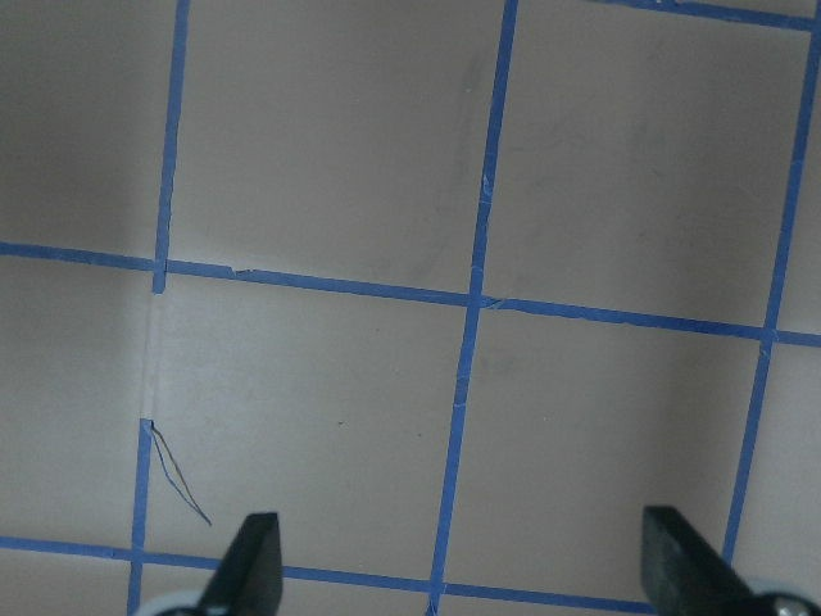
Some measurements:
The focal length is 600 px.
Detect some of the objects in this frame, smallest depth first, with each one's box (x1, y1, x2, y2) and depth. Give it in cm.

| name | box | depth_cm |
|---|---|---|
| thin blue tape strand | [0, 243, 154, 271] | 46.1 |
| thin blue tape strand | [127, 418, 153, 615] | 47.7 |
| thin blue tape strand | [0, 536, 131, 561] | 48.6 |
| thin blue tape strand | [144, 552, 430, 593] | 49.2 |

